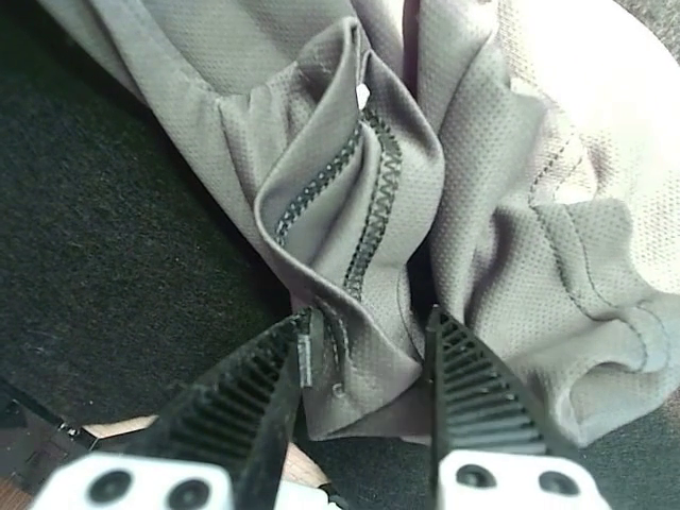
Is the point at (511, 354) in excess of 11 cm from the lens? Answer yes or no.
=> yes
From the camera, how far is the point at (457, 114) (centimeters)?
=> around 13.3 cm
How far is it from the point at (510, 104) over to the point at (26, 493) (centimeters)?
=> around 23.2 cm
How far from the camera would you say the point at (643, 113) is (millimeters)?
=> around 138 mm
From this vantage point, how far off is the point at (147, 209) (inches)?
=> around 6.5 in
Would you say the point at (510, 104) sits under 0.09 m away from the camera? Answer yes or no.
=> no
